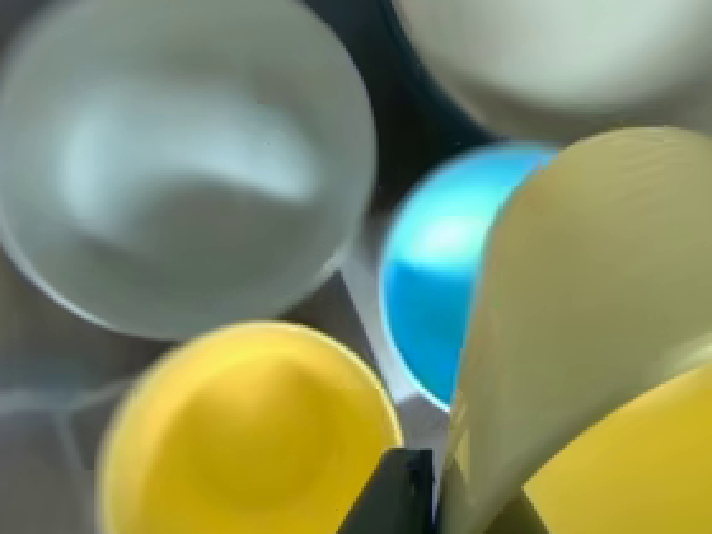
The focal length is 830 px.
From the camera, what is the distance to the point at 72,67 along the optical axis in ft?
0.898

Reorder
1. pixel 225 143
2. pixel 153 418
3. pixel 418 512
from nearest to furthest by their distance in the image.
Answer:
pixel 418 512, pixel 153 418, pixel 225 143

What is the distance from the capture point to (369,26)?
0.336 m

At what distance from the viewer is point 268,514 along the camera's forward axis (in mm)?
284

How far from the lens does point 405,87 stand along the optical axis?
0.333 m

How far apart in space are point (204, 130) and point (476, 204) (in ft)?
0.431

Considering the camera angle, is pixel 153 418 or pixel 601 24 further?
pixel 601 24

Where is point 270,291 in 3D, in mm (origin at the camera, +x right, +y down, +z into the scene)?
(-28, 7, 280)

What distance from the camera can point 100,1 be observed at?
265mm

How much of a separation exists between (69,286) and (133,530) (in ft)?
0.262

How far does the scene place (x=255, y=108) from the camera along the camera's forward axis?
0.302m

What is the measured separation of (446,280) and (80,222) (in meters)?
0.140

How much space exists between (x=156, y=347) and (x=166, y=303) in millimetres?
45

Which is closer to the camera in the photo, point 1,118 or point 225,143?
point 1,118

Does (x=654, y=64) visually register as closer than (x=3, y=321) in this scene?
No

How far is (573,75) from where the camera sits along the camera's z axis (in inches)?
12.60

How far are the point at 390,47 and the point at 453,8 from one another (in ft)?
0.107

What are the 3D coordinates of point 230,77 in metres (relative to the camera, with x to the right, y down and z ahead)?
(-0.045, -0.068, 0.296)

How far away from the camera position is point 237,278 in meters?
0.299

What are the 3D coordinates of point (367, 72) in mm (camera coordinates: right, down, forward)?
(5, -80, 335)

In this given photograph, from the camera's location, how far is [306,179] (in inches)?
11.88

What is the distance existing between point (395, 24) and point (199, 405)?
14.2cm

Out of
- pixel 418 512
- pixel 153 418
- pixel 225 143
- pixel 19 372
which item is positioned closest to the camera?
pixel 418 512
